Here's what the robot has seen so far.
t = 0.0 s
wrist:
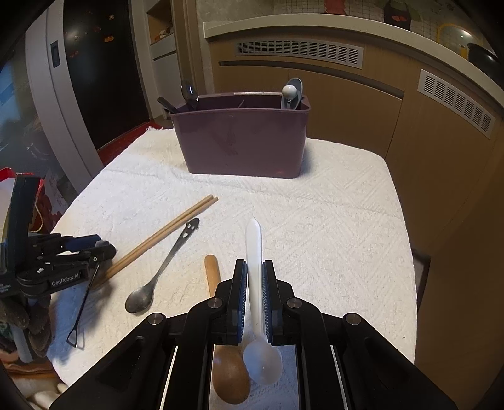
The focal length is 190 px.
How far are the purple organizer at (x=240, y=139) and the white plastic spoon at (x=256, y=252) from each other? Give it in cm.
16.2
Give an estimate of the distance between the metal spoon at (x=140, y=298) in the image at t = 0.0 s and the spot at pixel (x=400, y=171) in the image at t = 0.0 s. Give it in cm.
77.7
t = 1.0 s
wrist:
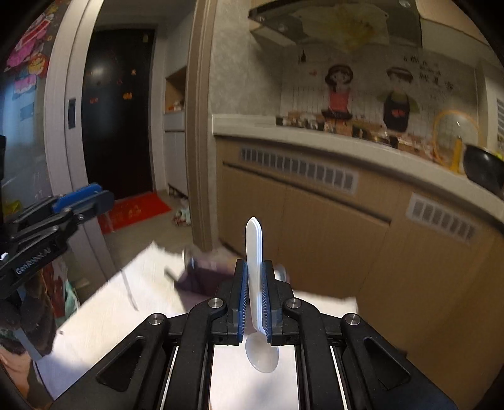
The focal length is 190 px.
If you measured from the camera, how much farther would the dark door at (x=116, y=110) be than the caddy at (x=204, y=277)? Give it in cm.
122.2
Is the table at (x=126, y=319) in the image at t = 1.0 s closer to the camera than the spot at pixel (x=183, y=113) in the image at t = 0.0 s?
nope
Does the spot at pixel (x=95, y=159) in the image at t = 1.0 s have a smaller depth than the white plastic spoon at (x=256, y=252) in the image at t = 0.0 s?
nope
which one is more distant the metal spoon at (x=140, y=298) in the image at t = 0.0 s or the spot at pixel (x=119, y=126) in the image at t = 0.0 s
spot at pixel (x=119, y=126) in the image at t = 0.0 s
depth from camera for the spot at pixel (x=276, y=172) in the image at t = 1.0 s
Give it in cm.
81.8
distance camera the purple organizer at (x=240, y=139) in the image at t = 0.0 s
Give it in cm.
23.9
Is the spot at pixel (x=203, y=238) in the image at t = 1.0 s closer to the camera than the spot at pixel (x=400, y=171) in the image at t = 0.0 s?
nope
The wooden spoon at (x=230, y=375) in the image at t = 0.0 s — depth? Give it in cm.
11.4
